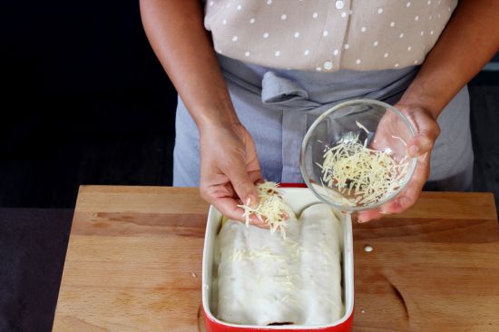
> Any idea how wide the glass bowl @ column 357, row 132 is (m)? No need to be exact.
around 0.14 m
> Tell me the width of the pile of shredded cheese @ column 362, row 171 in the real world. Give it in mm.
around 89 mm
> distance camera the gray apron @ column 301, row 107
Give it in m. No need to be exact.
around 1.37 m
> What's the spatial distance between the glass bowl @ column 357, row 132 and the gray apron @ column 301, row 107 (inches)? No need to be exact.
around 4 in
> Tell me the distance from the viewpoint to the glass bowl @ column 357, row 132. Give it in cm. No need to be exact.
around 130 cm
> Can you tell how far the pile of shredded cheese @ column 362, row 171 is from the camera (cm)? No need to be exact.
around 125 cm
